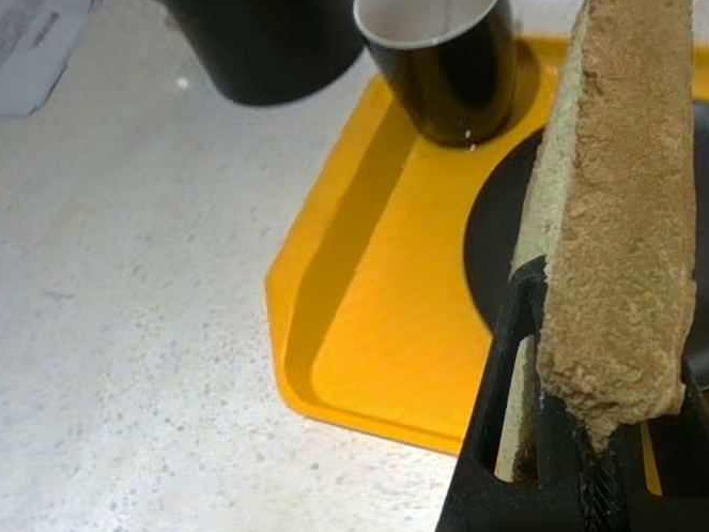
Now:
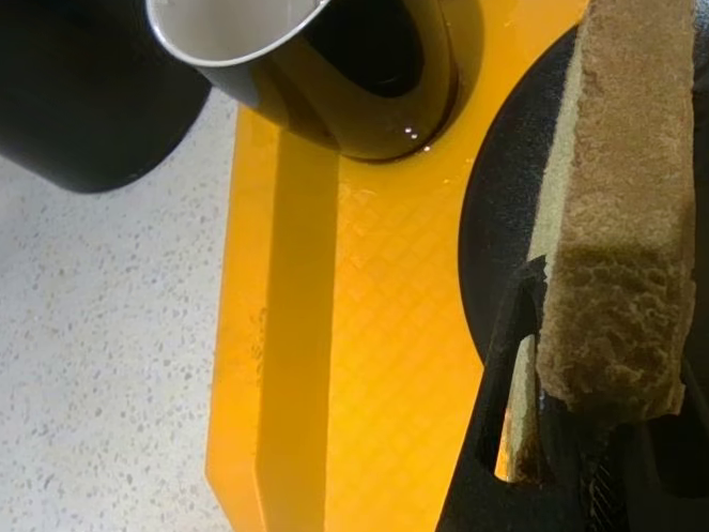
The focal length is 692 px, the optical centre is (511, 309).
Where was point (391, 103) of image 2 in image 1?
[466, 110]
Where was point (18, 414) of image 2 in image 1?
[132, 223]
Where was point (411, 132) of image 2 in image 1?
[468, 133]
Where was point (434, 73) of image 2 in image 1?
[497, 105]
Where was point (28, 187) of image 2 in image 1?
[195, 87]
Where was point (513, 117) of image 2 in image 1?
[534, 144]
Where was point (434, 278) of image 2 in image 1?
[450, 222]
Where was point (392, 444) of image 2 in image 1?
[385, 308]
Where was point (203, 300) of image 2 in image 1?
[293, 191]
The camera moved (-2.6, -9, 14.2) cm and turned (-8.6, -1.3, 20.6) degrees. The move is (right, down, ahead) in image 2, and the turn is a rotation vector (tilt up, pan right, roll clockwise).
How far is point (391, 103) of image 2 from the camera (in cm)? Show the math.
In image 1: (466, 110)
Lens distortion: small
Corrected for the turn = (466, 110) rotated by (8.6, 1.3, -20.6) degrees = (390, 22)
Parallax in y = 22 - 103 = -81 px
Pixels from centre = 22 - 309 = -287 px
Depth = (focal length · move down - pixels from centre · move ahead) / parallax = (692 · (-9) - (-287) · 14.2) / (-81) = (-6228 - (-4075.4)) / (-81) = -2152.6 / (-81) = 26.6 cm
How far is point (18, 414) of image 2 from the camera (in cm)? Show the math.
In image 1: (132, 223)
Lens distortion: too large to triangulate
Depth ≈ 34.9 cm
